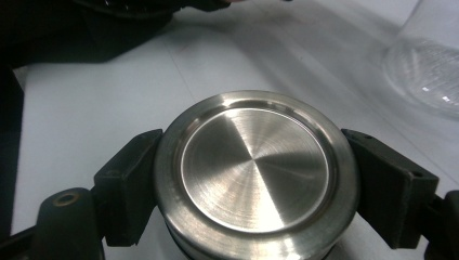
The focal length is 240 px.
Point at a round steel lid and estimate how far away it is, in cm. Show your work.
Position in the image: (256, 174)
Edges: (154, 174), (356, 174)
Size in the image = 356 − 154 = 202 px
True size ≈ 6.5 cm
Distance from the camera = focal length × true size ÷ size in the image = 240 × 6.5 ÷ 202 = 7.7 cm
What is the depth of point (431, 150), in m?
0.121
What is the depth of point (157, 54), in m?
0.182
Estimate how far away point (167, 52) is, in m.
0.182
